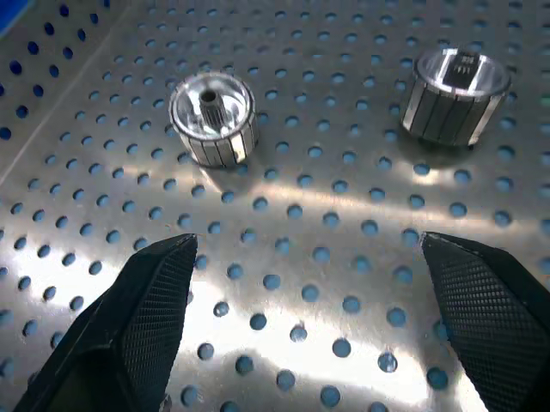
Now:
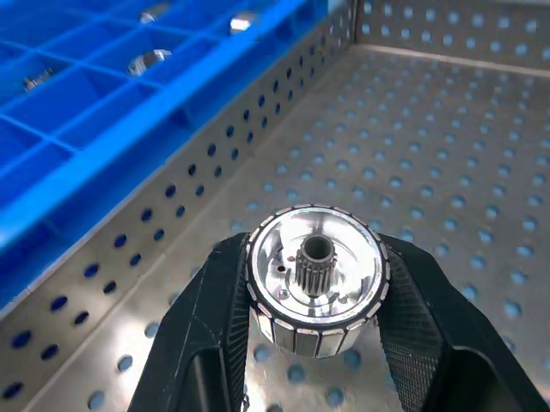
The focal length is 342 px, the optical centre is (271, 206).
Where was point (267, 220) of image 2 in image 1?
moved
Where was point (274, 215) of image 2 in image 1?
moved
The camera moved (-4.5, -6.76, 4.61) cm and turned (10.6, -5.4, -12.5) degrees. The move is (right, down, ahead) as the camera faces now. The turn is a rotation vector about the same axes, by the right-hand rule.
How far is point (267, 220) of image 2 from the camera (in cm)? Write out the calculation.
Same point in image 1: it moved, so can't triangulate
Depth ≈ 9.2 cm
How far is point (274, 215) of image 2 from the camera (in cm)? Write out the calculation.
Same point in image 1: it moved, so can't triangulate
Depth ≈ 9.3 cm
